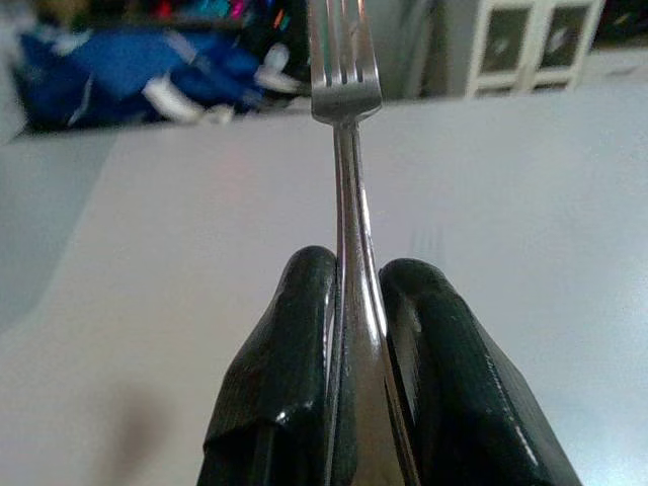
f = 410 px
1. Let me know the depth of the spot at (x=52, y=67).
0.651 m.
2. Seen from the camera, which is farther off, the spot at (x=260, y=39) or the spot at (x=183, y=29)?
The spot at (x=260, y=39).
3. Can you measure the spot at (x=597, y=374) to the spot at (x=390, y=427)?
0.210 m.
4. For the spot at (x=418, y=236) and the spot at (x=390, y=427), whose distance to the camera is larger?
The spot at (x=418, y=236).
5. What depth does the camera see the spot at (x=386, y=470) at?
0.066 m.
6. The spot at (x=418, y=236) from the spot at (x=52, y=67), distance?
0.653 m.
